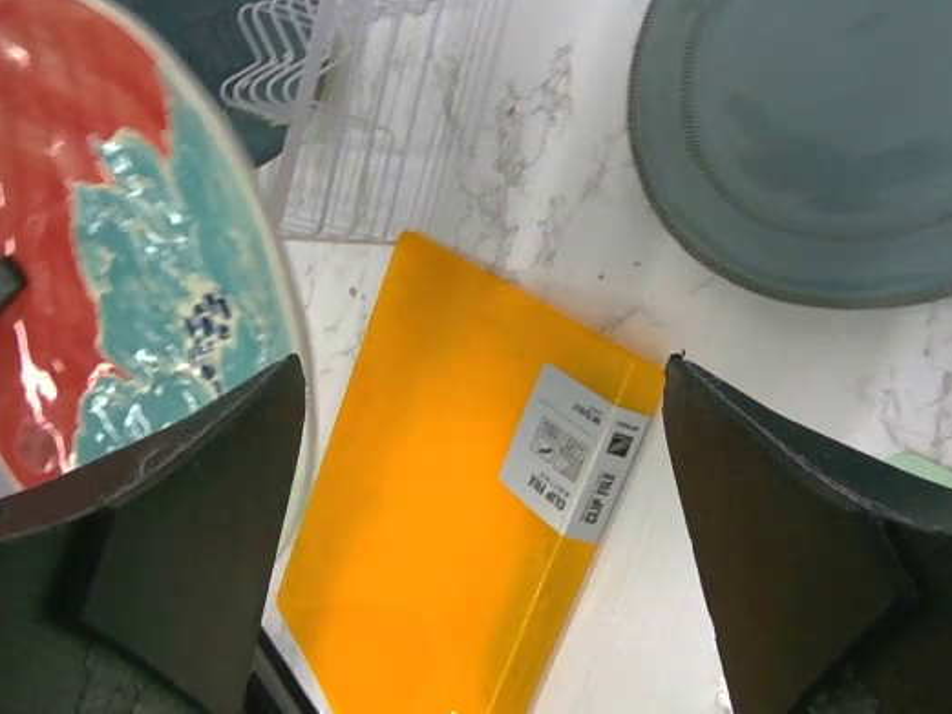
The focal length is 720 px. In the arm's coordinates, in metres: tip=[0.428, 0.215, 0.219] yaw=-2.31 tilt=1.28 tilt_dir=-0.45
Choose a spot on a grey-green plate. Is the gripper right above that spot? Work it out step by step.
Grey-green plate: at (854, 84)
Spot straight below the gripper: (832, 431)
Gap right in the image ~ 0.037 m
Gap up in the image ~ 0.134 m
Image right, in the arm's axes = (cos(yaw), sin(yaw)) = (cos(-2.31), sin(-2.31)) = (-0.674, -0.739)
Image up, in the arm's axes = (-sin(yaw), cos(yaw)) = (0.739, -0.674)
Move = gap right * image right + gap up * image up = 0.037 * (-0.674, -0.739) + 0.134 * (0.739, -0.674) = (0.074, -0.118) m
Goal = tip + move = (0.428, 0.215) + (0.074, -0.118) = (0.502, 0.097) m
Distance to move = sqrt(0.074**2 + (-0.118)**2) = 0.139 m
Lined up (within 0.02 m)? 0.139 >= 0.02, so no
